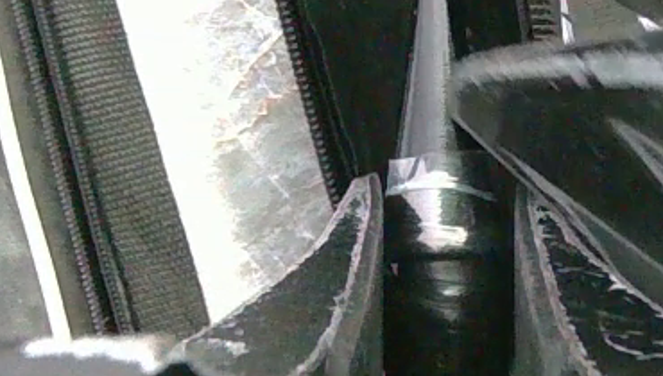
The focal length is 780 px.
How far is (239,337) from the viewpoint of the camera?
8.3 cm

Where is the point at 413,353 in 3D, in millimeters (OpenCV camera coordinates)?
(14, 27, 130)

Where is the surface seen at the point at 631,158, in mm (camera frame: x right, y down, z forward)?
(40, -4, 98)

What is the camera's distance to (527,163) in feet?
0.39

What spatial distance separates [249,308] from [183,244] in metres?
0.14

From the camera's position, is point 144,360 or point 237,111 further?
point 237,111

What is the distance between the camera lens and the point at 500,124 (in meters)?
0.12

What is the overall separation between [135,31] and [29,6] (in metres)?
0.03

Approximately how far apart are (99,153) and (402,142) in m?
0.11

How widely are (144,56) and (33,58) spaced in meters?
0.03

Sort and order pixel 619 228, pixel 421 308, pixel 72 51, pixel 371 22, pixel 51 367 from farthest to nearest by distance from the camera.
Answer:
pixel 72 51
pixel 371 22
pixel 421 308
pixel 619 228
pixel 51 367

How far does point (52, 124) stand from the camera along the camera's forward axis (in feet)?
0.69

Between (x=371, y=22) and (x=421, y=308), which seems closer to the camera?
(x=421, y=308)

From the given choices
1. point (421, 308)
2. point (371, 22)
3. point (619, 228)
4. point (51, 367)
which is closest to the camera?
point (51, 367)

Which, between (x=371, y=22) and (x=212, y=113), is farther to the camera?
(x=212, y=113)

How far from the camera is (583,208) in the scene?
0.375ft

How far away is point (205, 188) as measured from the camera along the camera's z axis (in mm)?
228

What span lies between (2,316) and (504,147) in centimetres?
13.9

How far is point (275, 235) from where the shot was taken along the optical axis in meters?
0.23

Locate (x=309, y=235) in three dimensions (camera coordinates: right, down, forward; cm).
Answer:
(-0.6, 1.3, 23.5)

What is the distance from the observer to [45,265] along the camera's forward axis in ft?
0.68

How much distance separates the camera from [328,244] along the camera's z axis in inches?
4.51

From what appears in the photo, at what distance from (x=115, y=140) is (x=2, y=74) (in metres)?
0.03
